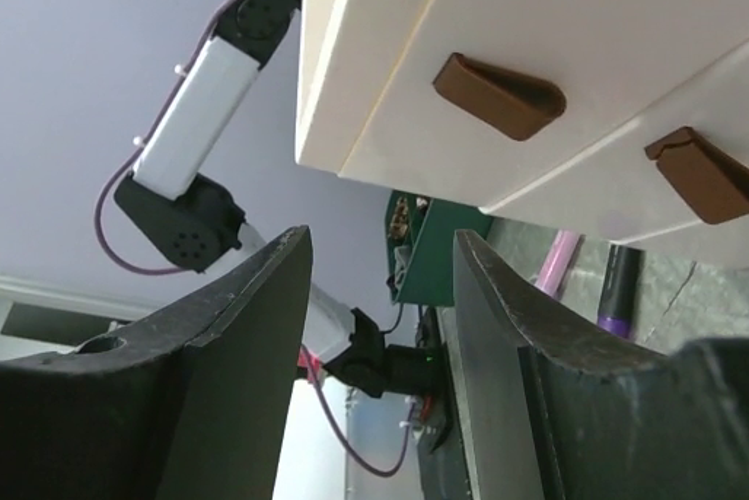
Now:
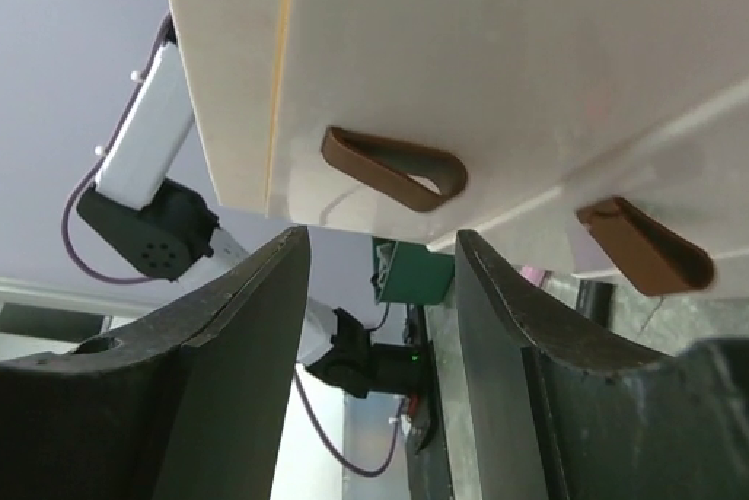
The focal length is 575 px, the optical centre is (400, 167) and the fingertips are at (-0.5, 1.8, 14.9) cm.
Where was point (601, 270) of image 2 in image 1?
[644, 231]
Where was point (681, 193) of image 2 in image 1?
[743, 124]
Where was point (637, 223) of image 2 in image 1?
[706, 152]
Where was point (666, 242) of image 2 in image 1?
[732, 170]
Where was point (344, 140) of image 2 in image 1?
[467, 65]
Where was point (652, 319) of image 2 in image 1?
[679, 295]
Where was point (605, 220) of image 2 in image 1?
[676, 151]
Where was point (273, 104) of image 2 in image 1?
[413, 26]
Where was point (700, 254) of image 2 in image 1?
out of view
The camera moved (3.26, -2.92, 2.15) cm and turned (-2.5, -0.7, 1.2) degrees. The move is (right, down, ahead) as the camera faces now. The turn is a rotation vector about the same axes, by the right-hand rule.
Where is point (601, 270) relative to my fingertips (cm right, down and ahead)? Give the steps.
In image 1: (644, 231)
Lens distortion: small
Corrected for the turn = (644, 231) rotated by (2.5, 0.7, -1.2) degrees = (652, 201)
Parallax in y = 201 − 270 = -69 px
Pixels from centre = 201 − 167 = 34 px
Depth = (focal length × move down − pixels from centre × move ahead) / parallax = (575 × (-2.92) − 34 × 2.15) / (-69) = (-1679 − 73.1) / (-69) = -1752.1 / (-69) = 25.4 cm
Right of the camera = (x − centre x) × depth / focal length = (601 − 400) × 25.4 / 575 = 8.9 cm
Down from the camera = (y − centre y) × depth / focal length = (270 − 167) × 25.4 / 575 = 4.5 cm
From the fingertips = (right, down, depth) − fingertips = (8.9, 4.5, 25.4) − (-0.5, 1.8, 14.9) = (9.4, 2.7, 10.5) cm
Between the fingers? no
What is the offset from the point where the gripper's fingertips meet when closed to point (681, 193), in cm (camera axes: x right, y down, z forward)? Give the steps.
In image 1: (743, 124)
Lens distortion: small
Corrected for the turn = (743, 124) rotated by (2.5, 0.7, -1.2) degrees = (753, 91)
Parallax in y = 91 − 193 = -102 px
Pixels from centre = 91 − 167 = -76 px
Depth = (focal length × move down − pixels from centre × move ahead) / parallax = (575 × (-2.92) − (-76) × 2.15) / (-102) = (-1679 − (-163.4)) / (-102) = -1515.6 / (-102) = 14.9 cm
Right of the camera = (x − centre x) × depth / focal length = (681 − 400) × 14.9 / 575 = 7.3 cm
Down from the camera = (y − centre y) × depth / focal length = (193 − 167) × 14.9 / 575 = 0.7 cm
From the fingertips = (right, down, depth) − fingertips = (7.3, 0.7, 14.9) − (-0.5, 1.8, 14.9) = (7.8, -1.1, 0.0) cm
Between the fingers? no
